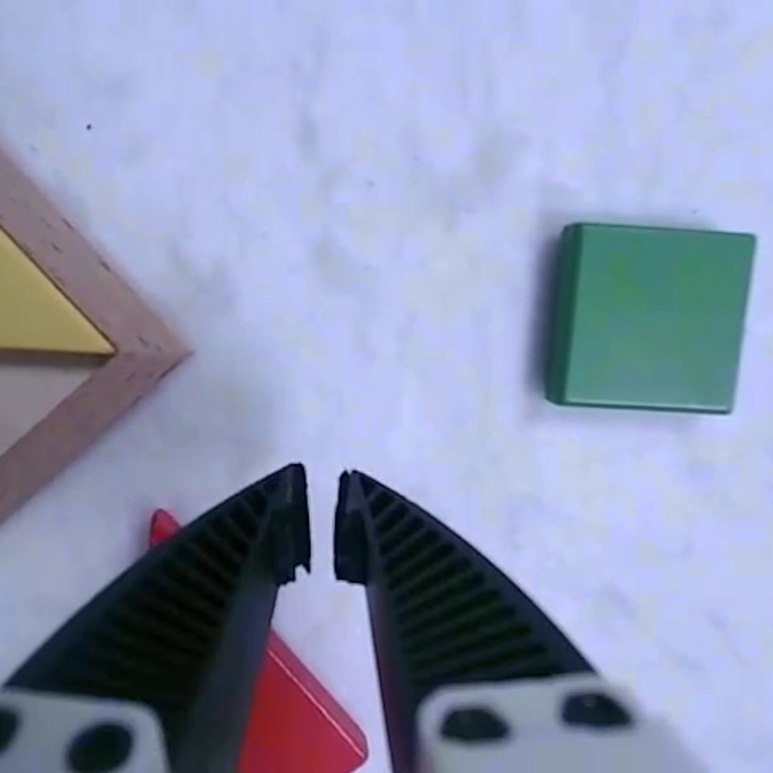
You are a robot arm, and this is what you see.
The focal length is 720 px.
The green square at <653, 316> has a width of 35 mm.
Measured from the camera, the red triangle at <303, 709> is 150 mm away.
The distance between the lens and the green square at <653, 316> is 138 mm.
